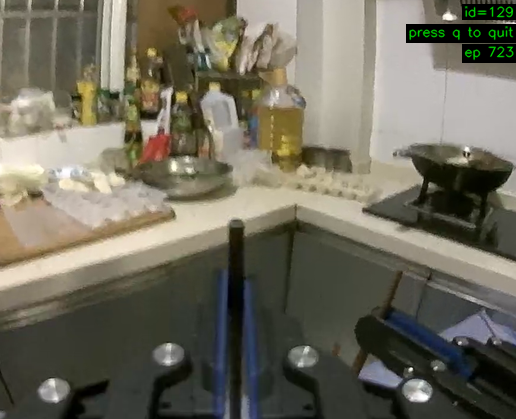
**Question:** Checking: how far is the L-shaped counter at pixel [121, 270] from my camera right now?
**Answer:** 60.1 cm

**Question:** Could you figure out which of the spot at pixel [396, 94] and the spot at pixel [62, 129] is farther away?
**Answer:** The spot at pixel [396, 94]

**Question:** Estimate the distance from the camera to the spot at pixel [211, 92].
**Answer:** 108.9 cm

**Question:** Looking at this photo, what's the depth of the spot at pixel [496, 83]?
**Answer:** 93.9 cm

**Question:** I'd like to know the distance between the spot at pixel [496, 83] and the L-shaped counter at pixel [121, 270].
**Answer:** 117.1 cm

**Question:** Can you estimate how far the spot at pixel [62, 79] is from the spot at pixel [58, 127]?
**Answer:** 28.1 cm

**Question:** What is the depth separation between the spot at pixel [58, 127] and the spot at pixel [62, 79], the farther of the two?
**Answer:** 14.9 cm

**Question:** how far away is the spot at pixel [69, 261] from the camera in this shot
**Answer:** 55.1 cm

